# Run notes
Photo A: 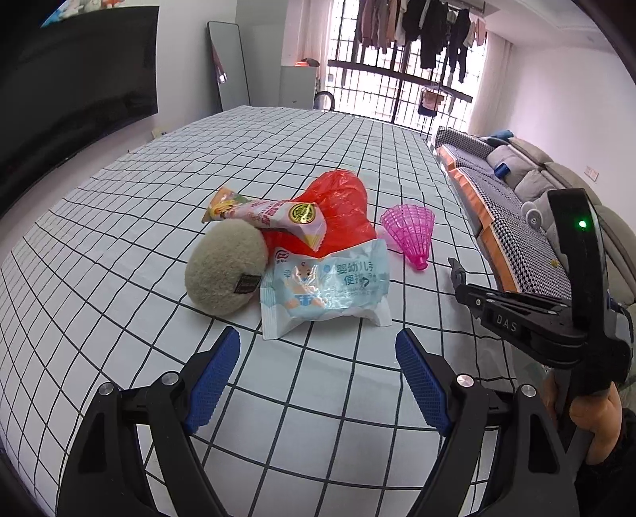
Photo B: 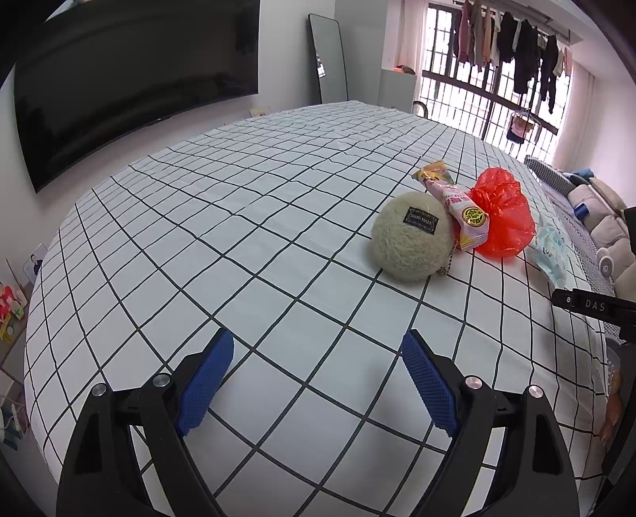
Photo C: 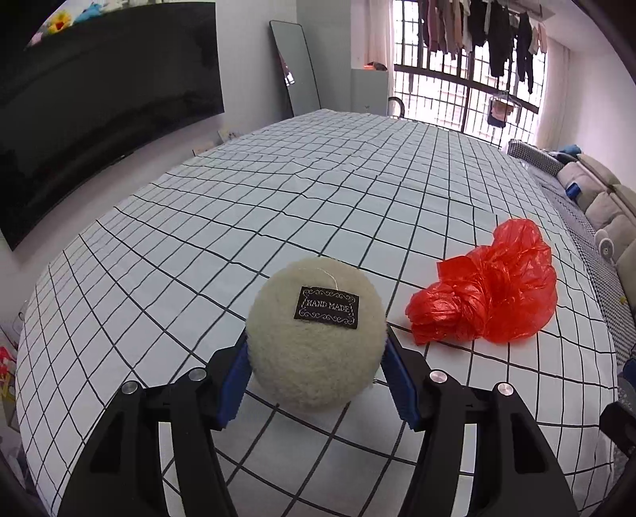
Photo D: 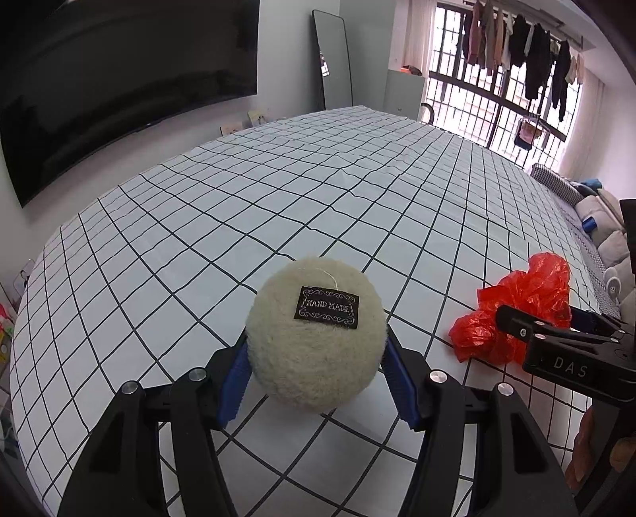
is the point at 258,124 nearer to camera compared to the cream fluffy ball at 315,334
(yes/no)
no
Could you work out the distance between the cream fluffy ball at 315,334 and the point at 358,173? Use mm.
approx. 320 millimeters
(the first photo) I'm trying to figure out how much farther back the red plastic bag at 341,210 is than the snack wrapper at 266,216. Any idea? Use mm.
approx. 30 millimeters
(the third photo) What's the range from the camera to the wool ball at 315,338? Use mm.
approx. 89 millimeters
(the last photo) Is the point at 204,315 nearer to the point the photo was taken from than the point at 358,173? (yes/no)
yes
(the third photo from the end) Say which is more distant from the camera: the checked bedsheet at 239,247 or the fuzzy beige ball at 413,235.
the checked bedsheet
